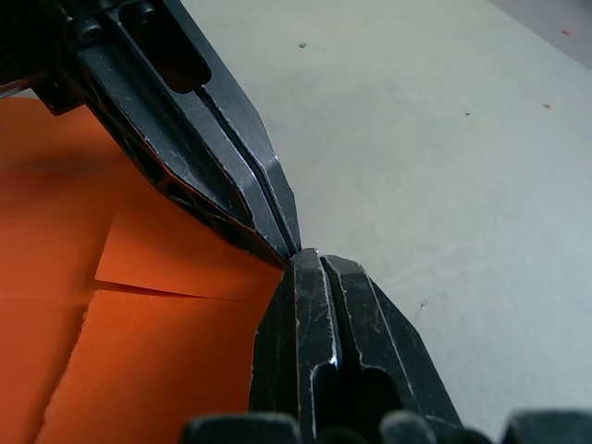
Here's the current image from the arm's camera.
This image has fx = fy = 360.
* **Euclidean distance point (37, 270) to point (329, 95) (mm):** 126
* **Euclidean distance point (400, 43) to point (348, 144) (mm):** 89
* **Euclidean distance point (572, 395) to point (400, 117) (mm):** 116
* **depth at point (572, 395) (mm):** 100
